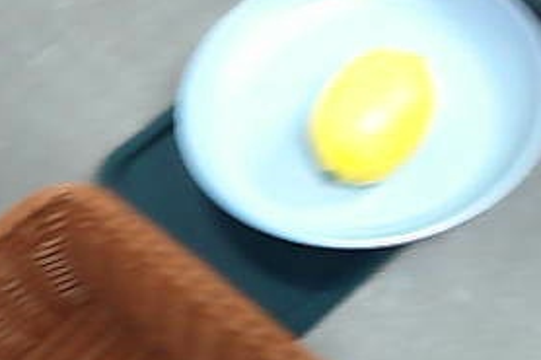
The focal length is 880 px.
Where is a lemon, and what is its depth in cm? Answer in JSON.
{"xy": [370, 117], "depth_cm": 44.4}
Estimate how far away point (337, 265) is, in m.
0.464
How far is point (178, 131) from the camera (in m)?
0.531
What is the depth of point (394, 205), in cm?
47.3
